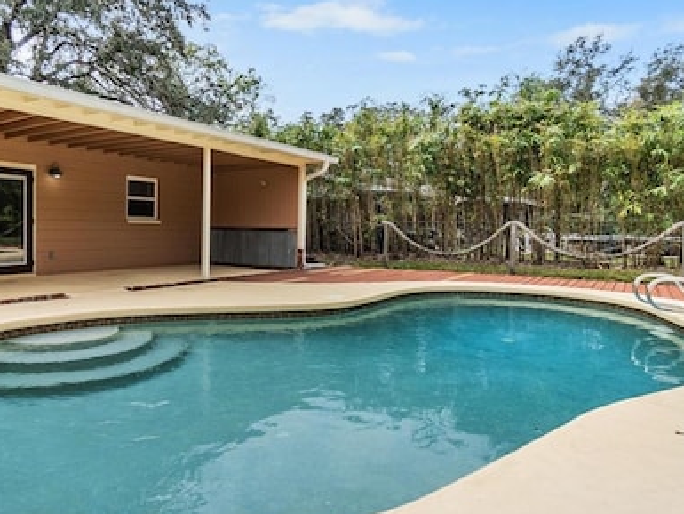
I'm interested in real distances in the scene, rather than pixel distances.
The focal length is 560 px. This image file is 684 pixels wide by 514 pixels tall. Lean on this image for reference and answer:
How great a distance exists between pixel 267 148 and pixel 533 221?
5373mm

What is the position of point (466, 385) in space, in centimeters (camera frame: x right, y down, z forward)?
(100, 106, 479)

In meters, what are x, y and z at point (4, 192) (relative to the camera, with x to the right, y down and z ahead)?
(-5.39, -1.02, 8.38)

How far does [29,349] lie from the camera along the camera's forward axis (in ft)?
15.1

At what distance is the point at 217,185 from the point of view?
12535mm

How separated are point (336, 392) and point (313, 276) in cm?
577

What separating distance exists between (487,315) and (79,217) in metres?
7.01

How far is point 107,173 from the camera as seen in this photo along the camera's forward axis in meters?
10.1

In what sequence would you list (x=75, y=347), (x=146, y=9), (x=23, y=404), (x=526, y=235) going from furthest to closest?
(x=146, y=9)
(x=526, y=235)
(x=75, y=347)
(x=23, y=404)

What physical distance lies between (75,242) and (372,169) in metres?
6.25

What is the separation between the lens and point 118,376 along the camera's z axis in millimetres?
4324

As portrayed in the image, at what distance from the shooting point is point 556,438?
9.60 feet

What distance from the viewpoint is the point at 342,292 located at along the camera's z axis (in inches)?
312

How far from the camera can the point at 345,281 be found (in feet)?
30.9

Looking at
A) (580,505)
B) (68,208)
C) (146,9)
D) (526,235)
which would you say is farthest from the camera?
(146,9)

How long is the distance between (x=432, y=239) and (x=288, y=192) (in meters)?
3.30

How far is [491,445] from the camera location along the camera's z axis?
3.56m

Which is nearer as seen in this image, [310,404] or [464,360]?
[310,404]

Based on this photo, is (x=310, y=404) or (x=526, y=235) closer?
(x=310, y=404)

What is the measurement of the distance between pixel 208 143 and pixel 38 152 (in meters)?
2.93

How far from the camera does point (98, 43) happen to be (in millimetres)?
14225

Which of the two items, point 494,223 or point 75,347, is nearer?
point 75,347

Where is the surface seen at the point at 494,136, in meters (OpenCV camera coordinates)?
(2.81, -2.26, 10.97)
